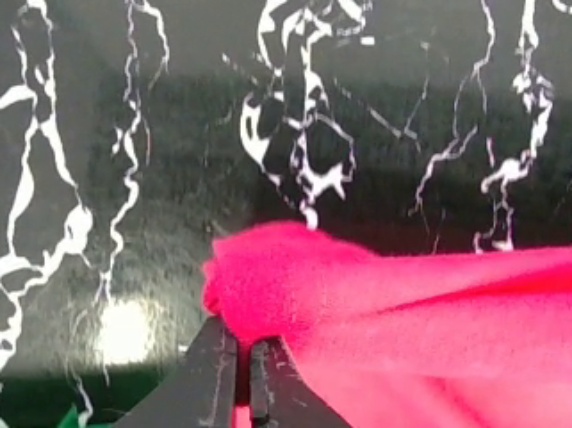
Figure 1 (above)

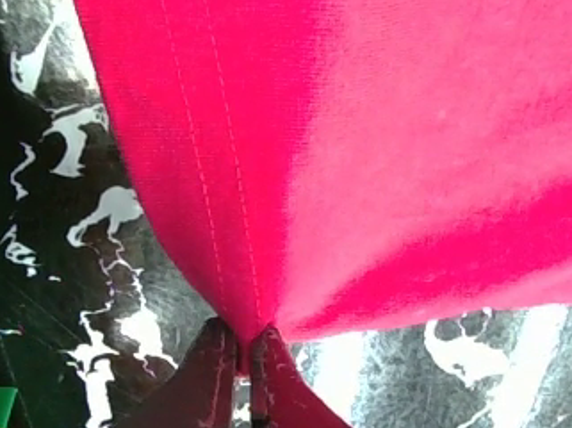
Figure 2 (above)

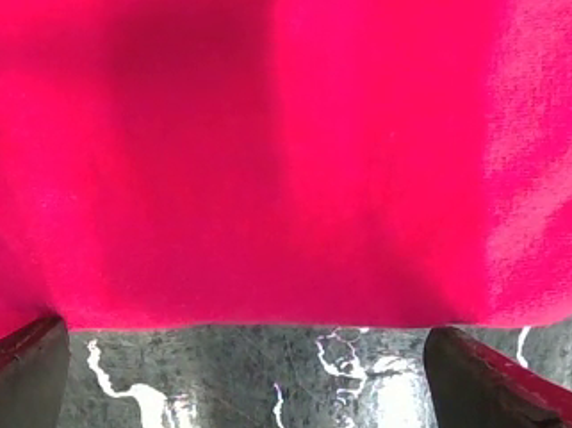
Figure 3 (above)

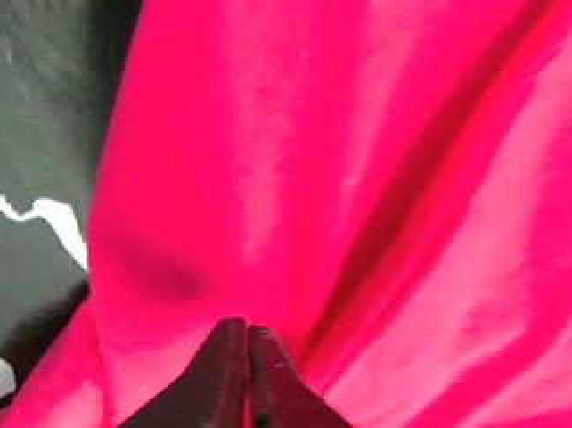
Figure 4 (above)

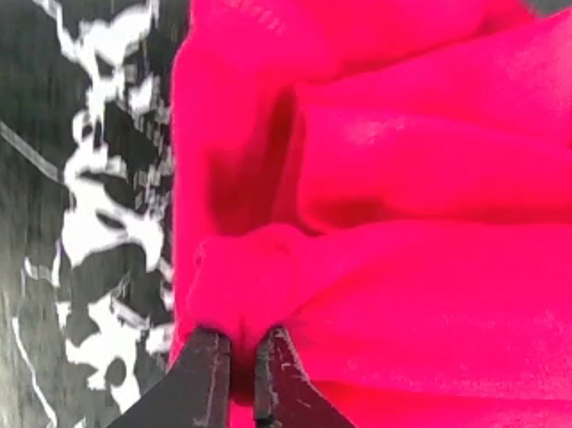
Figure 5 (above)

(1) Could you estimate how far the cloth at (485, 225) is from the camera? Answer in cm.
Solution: 17.4 cm.
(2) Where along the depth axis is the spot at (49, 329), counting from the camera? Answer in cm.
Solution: 18.9 cm.
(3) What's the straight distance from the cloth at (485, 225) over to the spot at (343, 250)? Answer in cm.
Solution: 3.9 cm.
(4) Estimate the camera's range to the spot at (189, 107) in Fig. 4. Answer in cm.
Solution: 13.5 cm.
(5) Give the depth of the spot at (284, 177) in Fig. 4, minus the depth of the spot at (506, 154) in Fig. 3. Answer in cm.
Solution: 2.0 cm.
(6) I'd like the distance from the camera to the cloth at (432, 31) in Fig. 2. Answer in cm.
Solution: 13.1 cm.
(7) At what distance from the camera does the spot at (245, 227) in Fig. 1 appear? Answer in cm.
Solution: 30.9 cm.
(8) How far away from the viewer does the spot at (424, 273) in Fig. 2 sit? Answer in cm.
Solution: 15.8 cm.
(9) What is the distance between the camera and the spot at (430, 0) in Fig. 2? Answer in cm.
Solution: 12.8 cm.
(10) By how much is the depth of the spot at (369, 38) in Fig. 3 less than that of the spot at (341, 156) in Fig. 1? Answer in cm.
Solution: 19.8 cm.
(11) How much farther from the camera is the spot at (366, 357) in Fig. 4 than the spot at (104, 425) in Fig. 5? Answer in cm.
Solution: 8.2 cm.
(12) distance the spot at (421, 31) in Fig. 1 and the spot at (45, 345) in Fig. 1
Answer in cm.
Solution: 21.8 cm.
